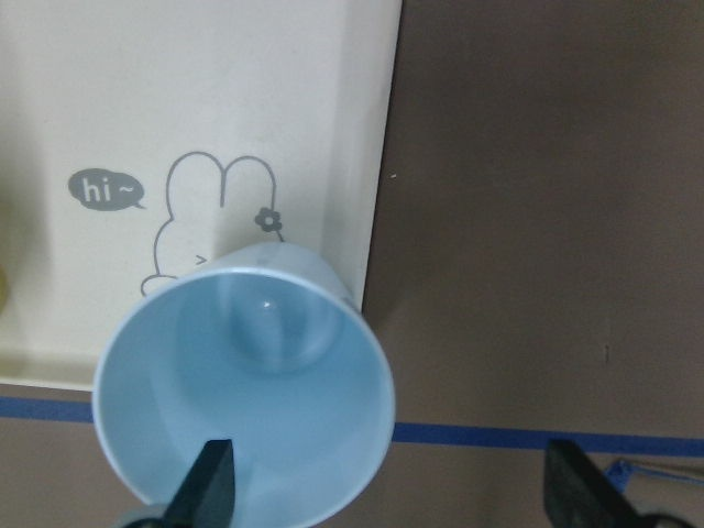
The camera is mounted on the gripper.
How big is the gap between the gripper tips and the cup?

about 7.8 centimetres

Measured only along the gripper's pointing direction, how far away from the fingertips is the small long-eared drawing @ (213, 220)?

about 4.9 centimetres

how far left-right is the small long-eared drawing @ (213, 220) relative to the hand

6.8 centimetres left

